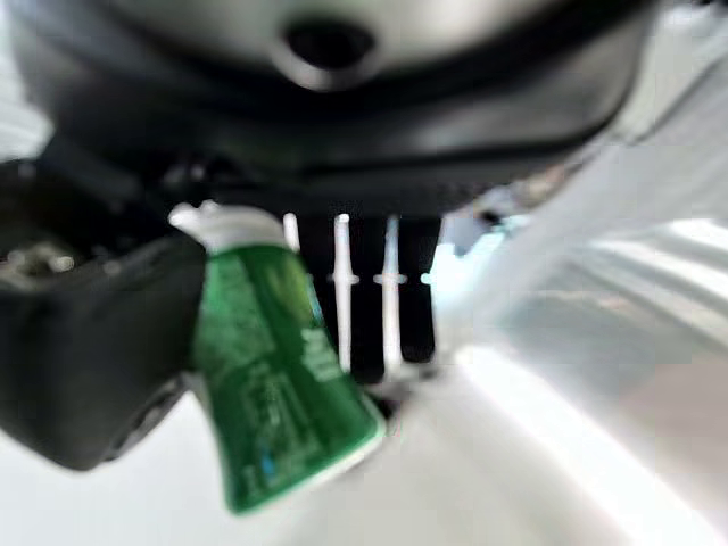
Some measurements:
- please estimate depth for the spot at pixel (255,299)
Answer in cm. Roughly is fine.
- 9 cm.
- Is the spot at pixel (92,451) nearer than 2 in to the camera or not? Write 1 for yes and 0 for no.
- 0
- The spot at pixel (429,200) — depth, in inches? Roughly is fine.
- 3 in.
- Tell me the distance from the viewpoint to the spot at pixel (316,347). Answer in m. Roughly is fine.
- 0.09 m.
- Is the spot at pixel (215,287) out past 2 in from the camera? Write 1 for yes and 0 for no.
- 1
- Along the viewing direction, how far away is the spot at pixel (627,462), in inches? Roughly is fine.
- 7 in.
